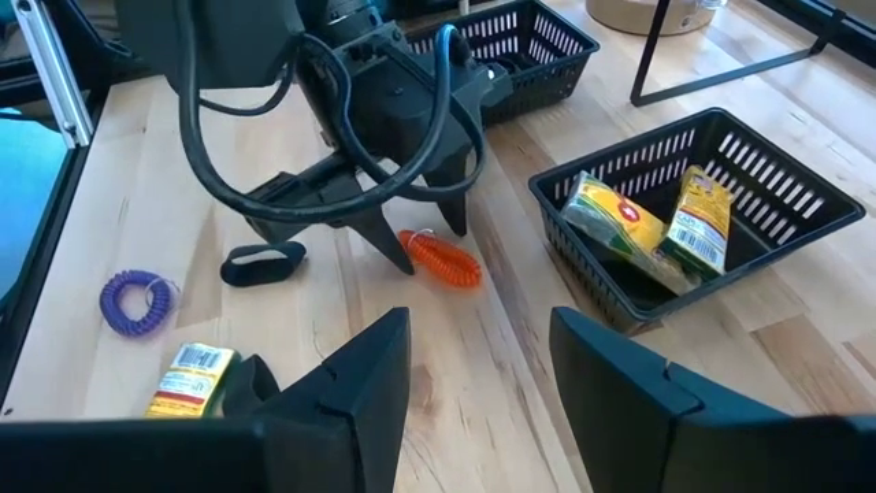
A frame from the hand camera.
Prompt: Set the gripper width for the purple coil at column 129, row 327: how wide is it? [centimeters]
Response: My estimate is 5.0 centimeters.

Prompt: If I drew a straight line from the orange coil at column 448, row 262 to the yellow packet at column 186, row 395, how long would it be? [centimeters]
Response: I'd say 17.3 centimeters.

